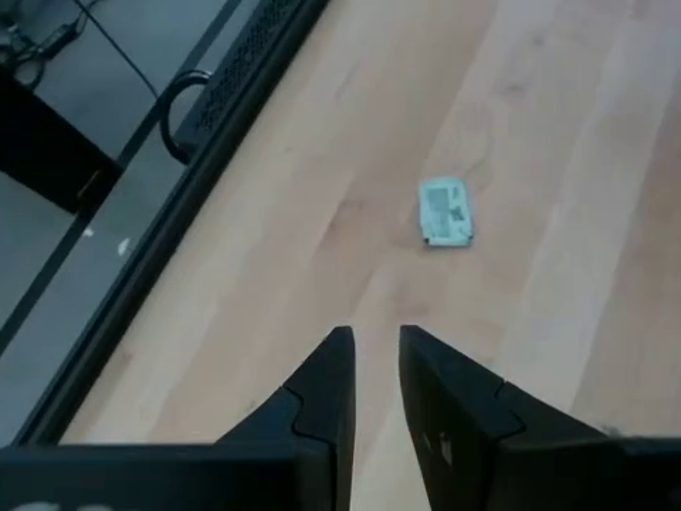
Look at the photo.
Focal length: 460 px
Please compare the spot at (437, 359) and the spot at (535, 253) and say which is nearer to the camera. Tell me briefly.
The spot at (437, 359), I think.
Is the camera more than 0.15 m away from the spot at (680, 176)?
yes
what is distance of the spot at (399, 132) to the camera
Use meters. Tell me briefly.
0.365 m, roughly.
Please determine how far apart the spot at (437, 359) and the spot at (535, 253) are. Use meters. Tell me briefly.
Around 0.241 m, point to point.
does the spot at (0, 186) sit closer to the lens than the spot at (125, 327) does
no
